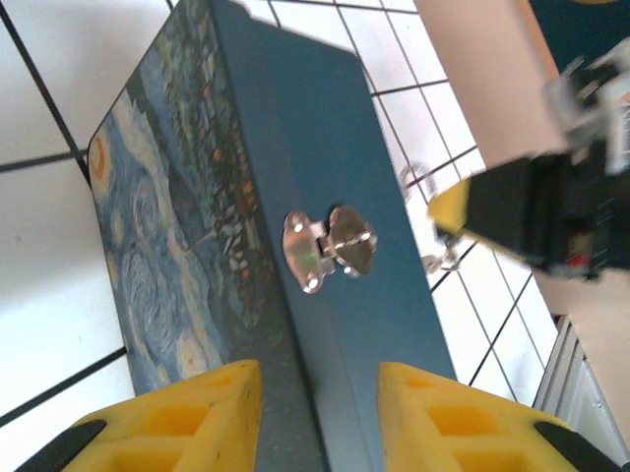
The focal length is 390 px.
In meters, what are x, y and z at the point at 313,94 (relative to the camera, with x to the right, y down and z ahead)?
(0.000, -0.050, 0.135)

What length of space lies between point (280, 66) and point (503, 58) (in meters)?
0.533

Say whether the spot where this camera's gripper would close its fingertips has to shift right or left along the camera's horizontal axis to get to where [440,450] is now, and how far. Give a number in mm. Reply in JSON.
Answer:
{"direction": "right", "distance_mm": 17}

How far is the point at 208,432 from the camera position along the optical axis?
6.1 centimetres

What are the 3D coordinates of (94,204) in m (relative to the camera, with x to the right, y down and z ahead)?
(-0.111, -0.017, 0.197)

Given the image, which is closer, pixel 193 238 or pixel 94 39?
pixel 193 238

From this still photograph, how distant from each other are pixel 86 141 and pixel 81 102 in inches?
0.87

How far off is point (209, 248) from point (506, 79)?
57.0cm

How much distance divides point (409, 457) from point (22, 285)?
7.00 inches

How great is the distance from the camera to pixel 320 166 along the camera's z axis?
0.127 meters

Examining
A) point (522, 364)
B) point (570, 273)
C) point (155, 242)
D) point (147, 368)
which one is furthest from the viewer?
point (522, 364)

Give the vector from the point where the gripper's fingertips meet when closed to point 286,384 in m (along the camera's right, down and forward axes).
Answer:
(-0.008, 0.003, 0.005)

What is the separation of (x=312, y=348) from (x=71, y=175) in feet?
0.541

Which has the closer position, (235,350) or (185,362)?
(235,350)

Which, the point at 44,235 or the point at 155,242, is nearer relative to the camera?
the point at 155,242

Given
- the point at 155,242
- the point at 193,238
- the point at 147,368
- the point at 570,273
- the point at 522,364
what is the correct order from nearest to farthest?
the point at 193,238 < the point at 155,242 < the point at 147,368 < the point at 570,273 < the point at 522,364

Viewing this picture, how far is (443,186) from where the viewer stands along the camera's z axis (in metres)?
0.450

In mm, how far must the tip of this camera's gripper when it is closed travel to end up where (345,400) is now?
13

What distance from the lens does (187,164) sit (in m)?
0.128

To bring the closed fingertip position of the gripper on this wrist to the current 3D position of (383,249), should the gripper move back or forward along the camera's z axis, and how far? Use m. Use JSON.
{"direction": "forward", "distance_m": 0.043}

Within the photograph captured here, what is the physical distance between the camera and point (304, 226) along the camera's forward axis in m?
0.109

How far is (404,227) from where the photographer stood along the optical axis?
0.150 m

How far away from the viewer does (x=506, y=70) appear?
54.2 centimetres

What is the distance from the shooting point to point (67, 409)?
168 millimetres

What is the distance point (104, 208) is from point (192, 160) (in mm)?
91

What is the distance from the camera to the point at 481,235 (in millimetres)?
231

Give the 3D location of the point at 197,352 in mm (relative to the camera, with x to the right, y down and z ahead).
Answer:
(-40, 40, 136)
